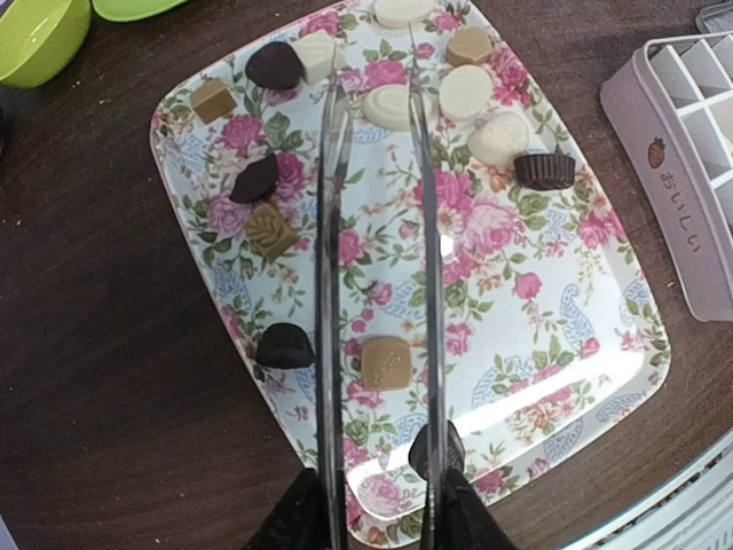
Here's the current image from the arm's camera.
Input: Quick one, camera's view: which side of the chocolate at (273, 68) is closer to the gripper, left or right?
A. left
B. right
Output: B.
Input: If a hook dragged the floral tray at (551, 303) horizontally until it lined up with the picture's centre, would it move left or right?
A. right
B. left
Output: B.
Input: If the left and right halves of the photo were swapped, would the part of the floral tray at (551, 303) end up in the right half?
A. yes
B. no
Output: B.
